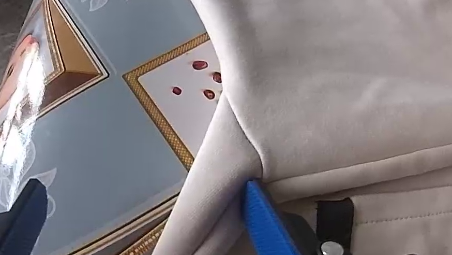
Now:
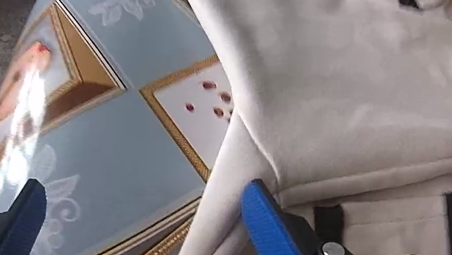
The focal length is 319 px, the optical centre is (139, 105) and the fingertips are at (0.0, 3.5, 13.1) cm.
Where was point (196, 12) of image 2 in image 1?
out of view
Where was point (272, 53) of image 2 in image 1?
[269, 26]
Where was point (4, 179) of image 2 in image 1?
out of view
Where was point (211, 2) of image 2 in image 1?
out of view
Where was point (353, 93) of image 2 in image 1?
[365, 67]
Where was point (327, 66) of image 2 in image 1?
[334, 37]
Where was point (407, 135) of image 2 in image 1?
[429, 112]
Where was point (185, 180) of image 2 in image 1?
[168, 172]
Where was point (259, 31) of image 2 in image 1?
[254, 3]
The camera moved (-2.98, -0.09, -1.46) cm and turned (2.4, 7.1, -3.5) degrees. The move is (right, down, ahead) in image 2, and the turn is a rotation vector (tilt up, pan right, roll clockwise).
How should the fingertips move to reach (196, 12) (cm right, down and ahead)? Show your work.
Same point in image 1: out of view, so can't triangulate
Depth ≈ 20.6 cm
Right of the camera ≈ 3.9 cm
Down from the camera ≈ -6.3 cm
From the fingertips = (right, down, depth) − fingertips = (3.9, -6.3, 20.6) − (0.0, 3.5, 13.1) = (3.9, -9.8, 7.5) cm
Between the fingers? no
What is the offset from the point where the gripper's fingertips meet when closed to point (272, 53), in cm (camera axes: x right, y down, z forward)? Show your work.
Same point in image 1: (269, 26)
Lens distortion: large, but it has little effect on this depth
Without the rotation = (269, 26) rotated by (-2.4, -7.1, 3.5) degrees = (228, 49)
Disparity in x = 228 − 272 = -44 px
Pixels from centre = 228 − 139 = 89 px
Depth = (focal length × move right − pixels from centre × move ahead) / disparity = (319 × (-2.98) − 89 × (-1.46)) / (-44) = (-950.62 − (-129.94)) / (-44) = -820.68 / (-44) = 18.7 cm
Right of the camera ≈ 8.4 cm
Down from the camera ≈ -3.3 cm
From the fingertips = (right, down, depth) − fingertips = (8.4, -3.3, 18.7) − (0.0, 3.5, 13.1) = (8.4, -6.8, 5.6) cm
Between the fingers? no
